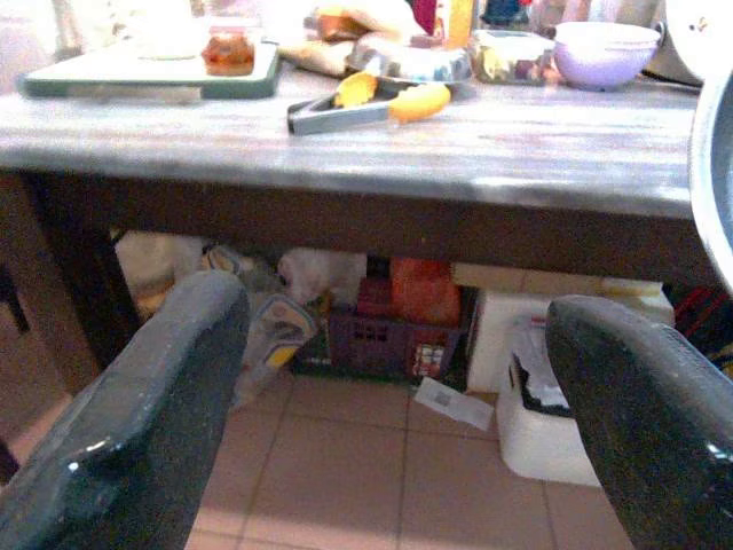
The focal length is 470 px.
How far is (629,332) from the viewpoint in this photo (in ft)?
0.254

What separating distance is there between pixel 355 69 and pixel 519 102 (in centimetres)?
21.3

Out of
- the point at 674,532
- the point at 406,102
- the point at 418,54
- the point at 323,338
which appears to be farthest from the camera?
the point at 323,338

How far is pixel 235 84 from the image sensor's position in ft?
1.796

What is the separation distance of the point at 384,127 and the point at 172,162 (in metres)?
0.202

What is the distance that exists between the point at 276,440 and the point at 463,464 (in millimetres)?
382

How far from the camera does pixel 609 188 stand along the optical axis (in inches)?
14.16

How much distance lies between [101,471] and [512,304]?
93.0cm

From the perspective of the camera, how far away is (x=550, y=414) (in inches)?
31.34

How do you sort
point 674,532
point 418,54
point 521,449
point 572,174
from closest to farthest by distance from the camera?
point 674,532 → point 572,174 → point 418,54 → point 521,449

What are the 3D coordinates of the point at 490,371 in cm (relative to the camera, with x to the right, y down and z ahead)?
(26.3, 22.2, 103.8)

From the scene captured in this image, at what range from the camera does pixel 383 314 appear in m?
1.026

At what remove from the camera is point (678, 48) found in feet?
2.175

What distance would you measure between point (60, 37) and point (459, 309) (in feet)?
3.248

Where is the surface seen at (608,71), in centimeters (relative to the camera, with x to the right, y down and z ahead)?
(32.9, -27.8, 64.9)

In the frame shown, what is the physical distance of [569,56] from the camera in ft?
2.159

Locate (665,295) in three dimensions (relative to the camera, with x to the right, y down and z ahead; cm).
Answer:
(69.2, 5.5, 109.8)

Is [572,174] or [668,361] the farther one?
[572,174]

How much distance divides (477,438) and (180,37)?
0.898 metres

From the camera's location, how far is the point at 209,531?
816 millimetres

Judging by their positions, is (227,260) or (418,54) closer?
(418,54)

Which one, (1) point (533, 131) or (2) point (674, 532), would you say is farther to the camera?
(1) point (533, 131)

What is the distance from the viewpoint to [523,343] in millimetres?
867
